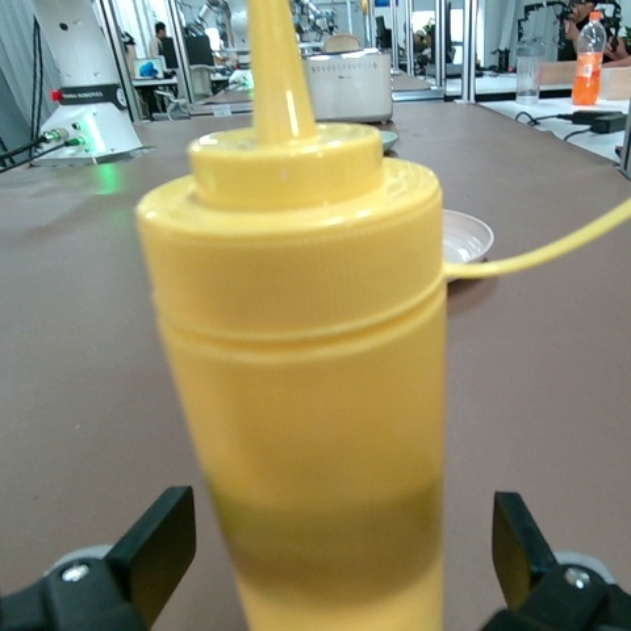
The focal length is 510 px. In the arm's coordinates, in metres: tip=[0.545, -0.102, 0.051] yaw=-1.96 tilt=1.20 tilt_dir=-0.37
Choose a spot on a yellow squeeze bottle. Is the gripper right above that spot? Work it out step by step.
Yellow squeeze bottle: at (295, 250)
Where the gripper would land: (363, 606)
Offset right in the picture ≈ 0.003 m
Offset up in the picture ≈ -0.042 m (measured in the arm's xy plane; from this camera angle, the point appears above the landing spot)
Picture right, in the arm's axes = (cos(yaw), sin(yaw)) = (cos(-1.96), sin(-1.96)) = (-0.379, -0.925)
Picture up, in the arm's axes = (-sin(yaw), cos(yaw)) = (0.925, -0.379)
Move = offset right * picture right + offset up * picture up = 0.003 * (-0.379, -0.925) + (-0.042) * (0.925, -0.379) = (-0.040, 0.013) m
New position = tip + move = (0.545, -0.102) + (-0.040, 0.013) = (0.505, -0.089) m
Length of the move = sqrt((-0.040)^2 + 0.013^2) = 0.042 m
Lined up (within 0.02 m)? 0.042 >= 0.02, so no
